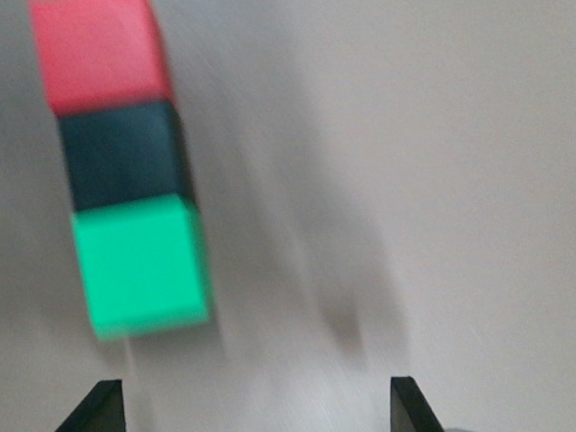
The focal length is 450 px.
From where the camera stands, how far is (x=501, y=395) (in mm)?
185

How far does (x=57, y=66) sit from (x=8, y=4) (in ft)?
0.246

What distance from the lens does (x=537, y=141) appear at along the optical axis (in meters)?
0.190

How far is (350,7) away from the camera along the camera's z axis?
0.186m

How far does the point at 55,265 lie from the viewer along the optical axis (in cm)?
17.3

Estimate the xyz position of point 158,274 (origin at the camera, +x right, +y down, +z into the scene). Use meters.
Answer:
(-0.037, 0.017, 0.131)

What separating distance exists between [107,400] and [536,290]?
0.552 ft

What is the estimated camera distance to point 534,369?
0.186 meters

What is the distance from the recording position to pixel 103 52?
0.130 meters

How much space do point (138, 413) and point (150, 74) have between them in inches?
4.98

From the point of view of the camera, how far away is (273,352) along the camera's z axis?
0.585ft

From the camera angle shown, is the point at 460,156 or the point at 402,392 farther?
the point at 460,156

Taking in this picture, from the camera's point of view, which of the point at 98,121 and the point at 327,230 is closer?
the point at 98,121

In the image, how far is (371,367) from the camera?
18.1 centimetres

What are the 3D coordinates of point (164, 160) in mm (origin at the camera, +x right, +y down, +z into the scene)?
(-36, -16, 132)

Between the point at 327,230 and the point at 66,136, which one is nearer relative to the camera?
the point at 66,136

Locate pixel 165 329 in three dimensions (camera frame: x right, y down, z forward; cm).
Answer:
(-4.8, 4.4, 17.6)

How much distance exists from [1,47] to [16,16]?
1.3 centimetres

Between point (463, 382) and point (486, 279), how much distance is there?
43 millimetres

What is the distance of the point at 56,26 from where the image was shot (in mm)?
129

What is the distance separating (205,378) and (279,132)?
0.101 meters
